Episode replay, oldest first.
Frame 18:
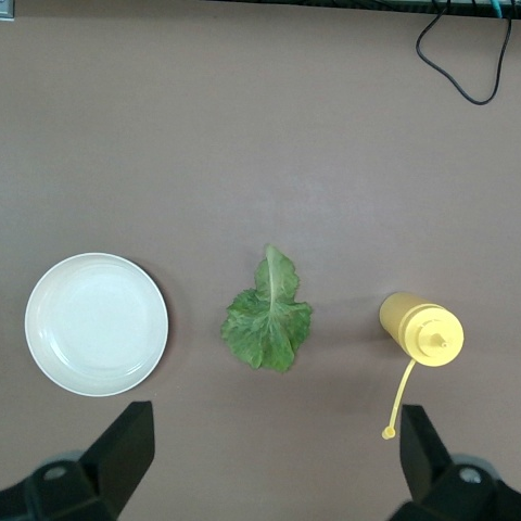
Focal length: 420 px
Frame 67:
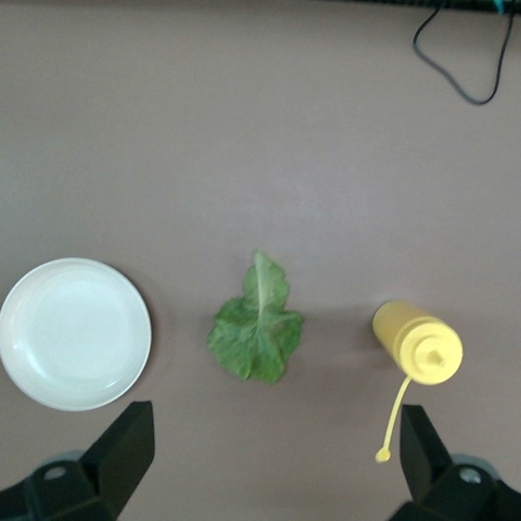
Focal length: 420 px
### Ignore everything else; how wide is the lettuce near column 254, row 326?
11.1 centimeters.

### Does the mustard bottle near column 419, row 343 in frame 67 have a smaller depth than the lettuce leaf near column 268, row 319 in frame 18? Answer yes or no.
Yes.

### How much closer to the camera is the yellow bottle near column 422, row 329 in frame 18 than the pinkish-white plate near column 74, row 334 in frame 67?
13.6 centimeters.

